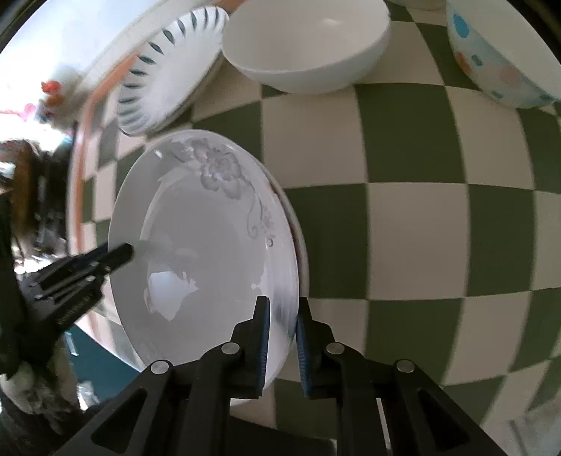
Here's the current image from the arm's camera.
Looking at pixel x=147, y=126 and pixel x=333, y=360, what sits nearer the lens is pixel x=333, y=360.
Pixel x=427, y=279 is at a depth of 5.5 inches.
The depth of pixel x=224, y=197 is 5.9 inches.
